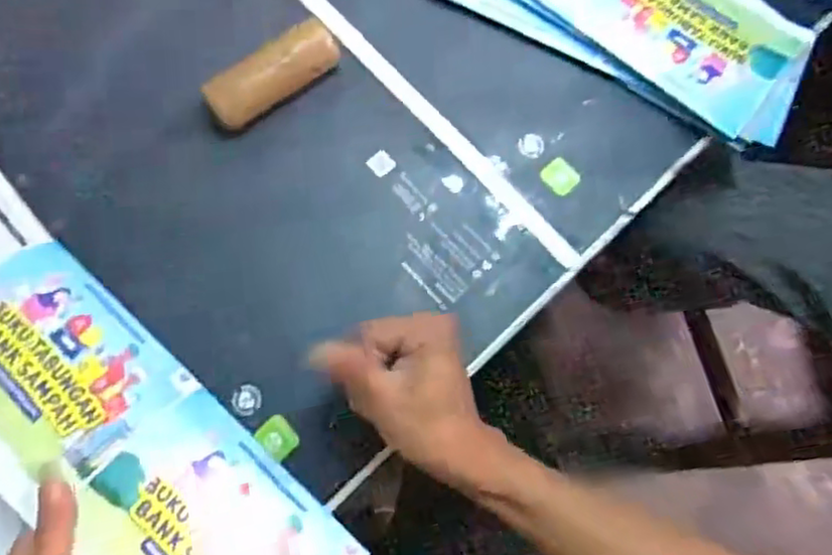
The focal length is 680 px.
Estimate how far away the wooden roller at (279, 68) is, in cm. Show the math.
Endpoints: (211, 113), (333, 36)
Actual size ≈ 11.3 cm
Size in pixels = √((333 - 211)² + (113 - 36)²) = 144 px
Depth = focal length × actual size / size in pixels = 680 × 11.3 / 144 = 53.4 cm
